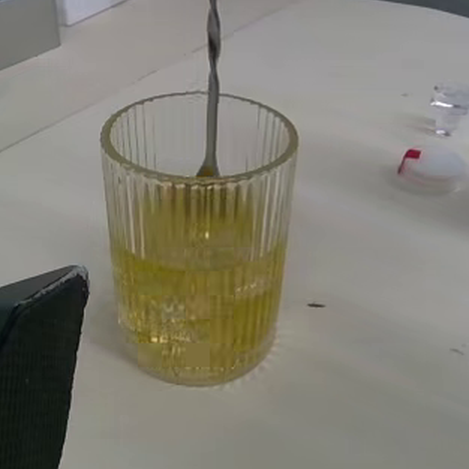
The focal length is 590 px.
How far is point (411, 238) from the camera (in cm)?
31.8
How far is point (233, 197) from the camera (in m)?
0.192
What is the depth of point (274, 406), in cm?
22.8
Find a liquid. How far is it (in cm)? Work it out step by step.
Position in the image: (198, 298)
Opposite edges: (119, 295), (279, 295)
Apparent span = 279 − 119 = 160 px
Real span ≈ 6.2 cm
Depth = focal length × real span / apparent span = 590 × 6.2 / 160 = 22.9 cm
